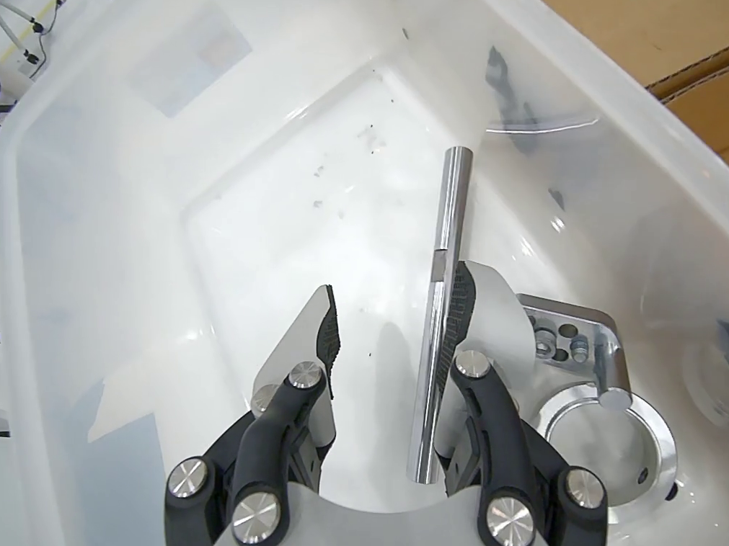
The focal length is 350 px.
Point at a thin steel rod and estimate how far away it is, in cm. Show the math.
Location: (449, 230)
Edge pixels: (421, 483), (458, 146)
Size in pixels = √((458 - 421)² + (483 - 146)²) = 339 px
Actual size ≈ 15.3 cm
Depth = focal length × actual size / size in pixels = 350 × 15.3 / 339 = 15.8 cm
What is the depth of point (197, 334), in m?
0.216
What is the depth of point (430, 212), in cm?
17.6
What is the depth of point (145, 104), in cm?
19.9
